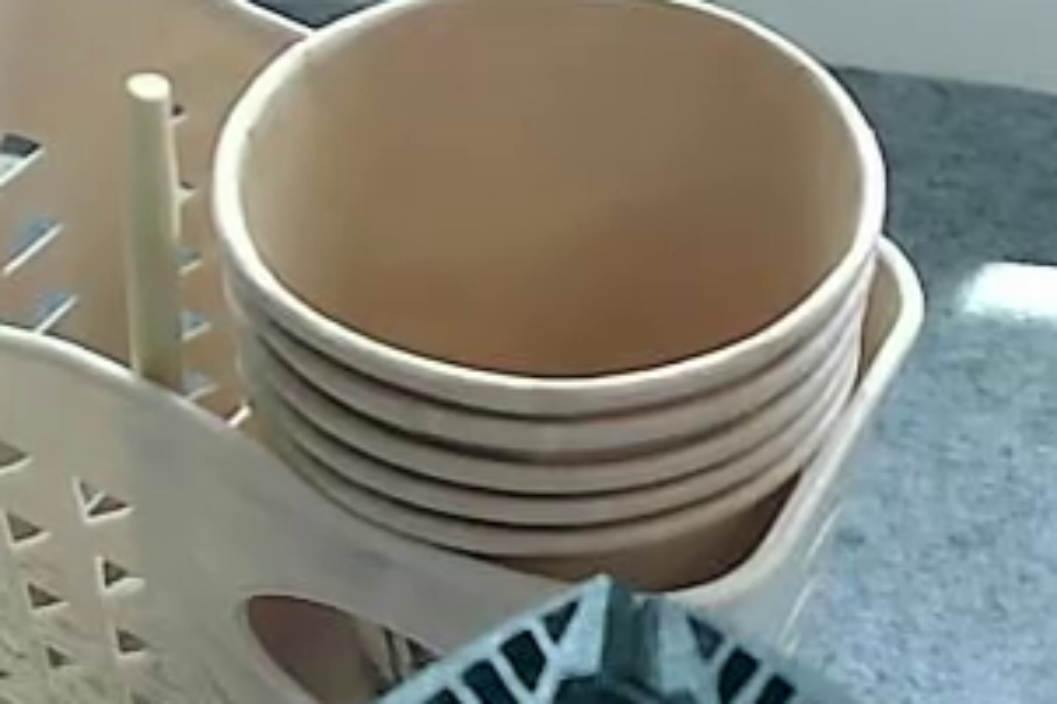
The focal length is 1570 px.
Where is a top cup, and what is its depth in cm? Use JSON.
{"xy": [526, 197], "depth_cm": 21.5}
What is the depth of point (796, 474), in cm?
17.9
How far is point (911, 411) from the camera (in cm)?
41.6
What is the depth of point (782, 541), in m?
0.17
